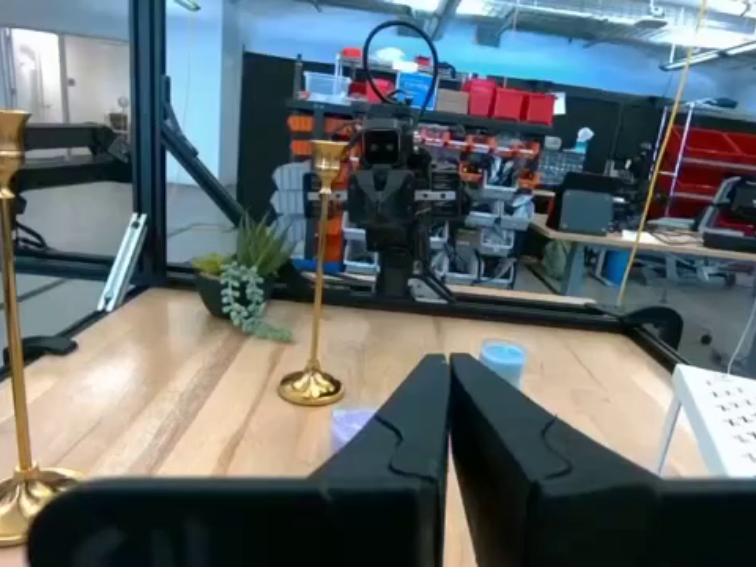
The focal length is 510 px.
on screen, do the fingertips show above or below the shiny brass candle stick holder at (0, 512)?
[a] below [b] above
b
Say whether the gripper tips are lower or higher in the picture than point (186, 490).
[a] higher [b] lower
a
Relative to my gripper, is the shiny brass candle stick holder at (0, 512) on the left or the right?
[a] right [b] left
b
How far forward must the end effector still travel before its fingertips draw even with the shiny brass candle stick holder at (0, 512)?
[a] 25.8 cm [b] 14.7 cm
b
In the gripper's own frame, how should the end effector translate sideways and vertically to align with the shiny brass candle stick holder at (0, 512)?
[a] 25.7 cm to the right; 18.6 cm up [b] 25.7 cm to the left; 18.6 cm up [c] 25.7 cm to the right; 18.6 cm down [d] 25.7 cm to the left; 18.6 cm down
d
